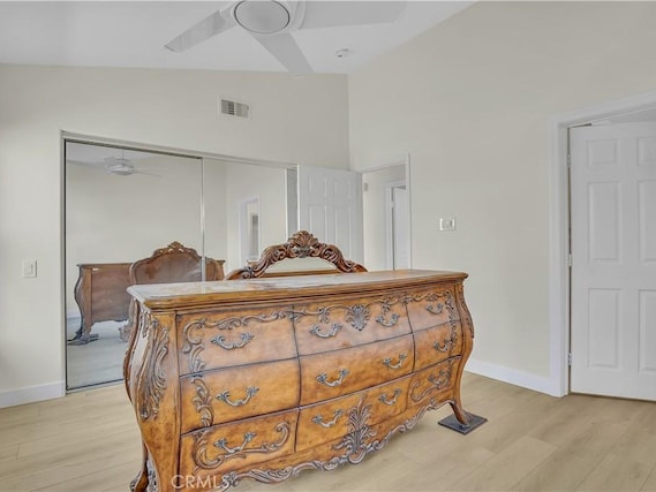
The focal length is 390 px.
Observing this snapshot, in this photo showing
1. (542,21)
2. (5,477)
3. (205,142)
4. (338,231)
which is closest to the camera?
(5,477)

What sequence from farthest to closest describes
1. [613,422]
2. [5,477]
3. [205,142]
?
1. [205,142]
2. [613,422]
3. [5,477]

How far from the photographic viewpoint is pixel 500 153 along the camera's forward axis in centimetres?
327

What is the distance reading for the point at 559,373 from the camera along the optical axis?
2.91 metres

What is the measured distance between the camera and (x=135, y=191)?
11.3 feet

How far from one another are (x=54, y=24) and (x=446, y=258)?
349 cm

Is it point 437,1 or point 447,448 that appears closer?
point 447,448

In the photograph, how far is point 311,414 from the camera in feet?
5.32

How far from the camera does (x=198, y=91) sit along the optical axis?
3.70m

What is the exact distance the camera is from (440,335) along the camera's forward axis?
2.12 meters

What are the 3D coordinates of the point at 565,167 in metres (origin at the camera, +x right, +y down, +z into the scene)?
(1.82, -0.60, 2.93)

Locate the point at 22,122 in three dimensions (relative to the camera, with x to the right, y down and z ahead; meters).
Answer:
(-2.26, -0.92, 2.91)

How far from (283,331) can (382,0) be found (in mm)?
1766

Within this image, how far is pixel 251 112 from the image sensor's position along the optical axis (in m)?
4.05

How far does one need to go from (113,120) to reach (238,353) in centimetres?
274

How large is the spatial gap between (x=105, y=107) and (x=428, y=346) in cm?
312

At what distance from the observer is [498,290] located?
3.31 meters

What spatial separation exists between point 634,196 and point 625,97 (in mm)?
698

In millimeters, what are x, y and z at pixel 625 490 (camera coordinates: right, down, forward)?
(1387, 1139, 1778)

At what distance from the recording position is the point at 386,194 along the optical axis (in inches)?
239

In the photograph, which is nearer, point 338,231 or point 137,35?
point 137,35

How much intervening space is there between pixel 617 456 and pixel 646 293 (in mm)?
1280
